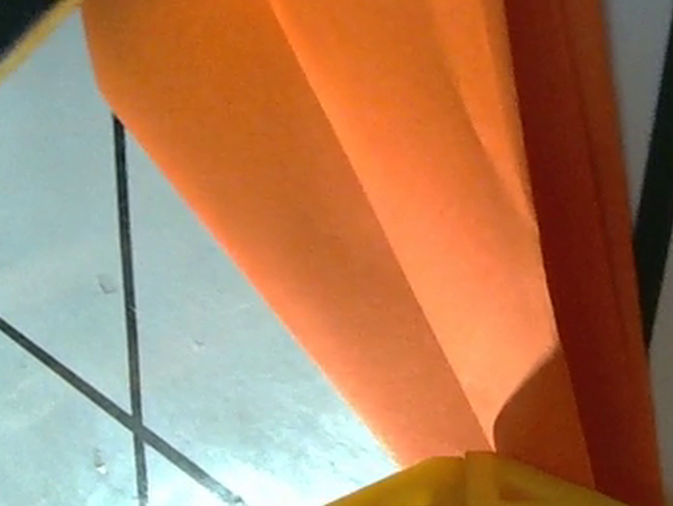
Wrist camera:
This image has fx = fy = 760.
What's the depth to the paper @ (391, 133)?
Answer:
approx. 91 millimetres
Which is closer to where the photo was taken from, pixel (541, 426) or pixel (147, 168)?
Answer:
pixel (541, 426)
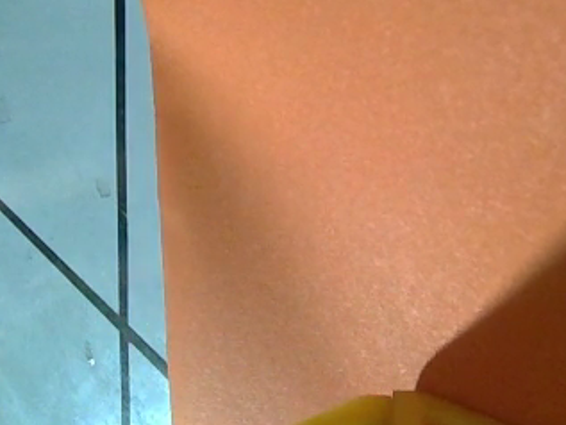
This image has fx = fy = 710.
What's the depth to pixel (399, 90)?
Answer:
approx. 76 millimetres
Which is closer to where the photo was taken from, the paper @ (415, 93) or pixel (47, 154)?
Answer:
the paper @ (415, 93)
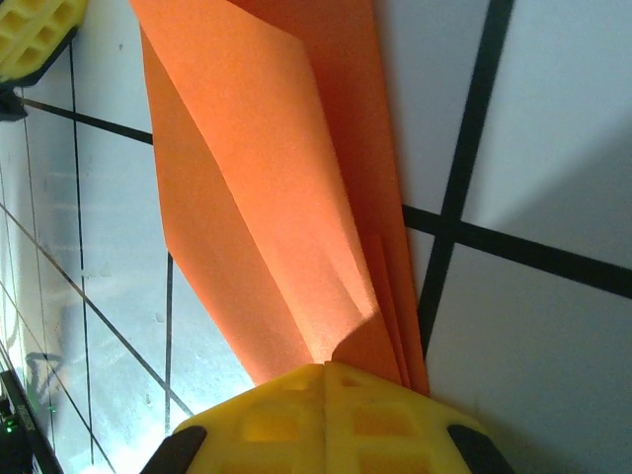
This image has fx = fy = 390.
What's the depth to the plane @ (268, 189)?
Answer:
approx. 90 millimetres
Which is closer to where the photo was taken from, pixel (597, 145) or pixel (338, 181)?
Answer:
pixel (597, 145)
